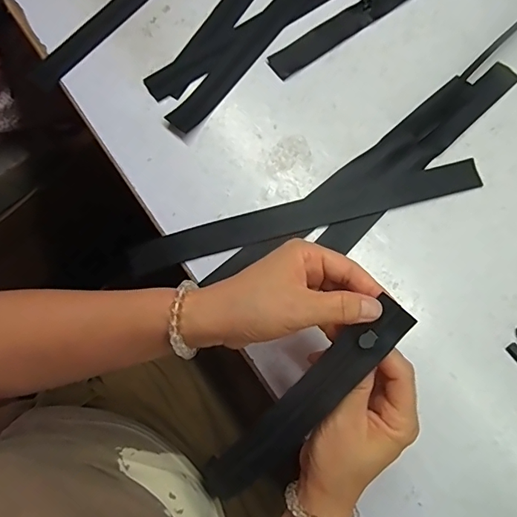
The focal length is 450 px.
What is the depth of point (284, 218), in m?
0.446
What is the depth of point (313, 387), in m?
0.320
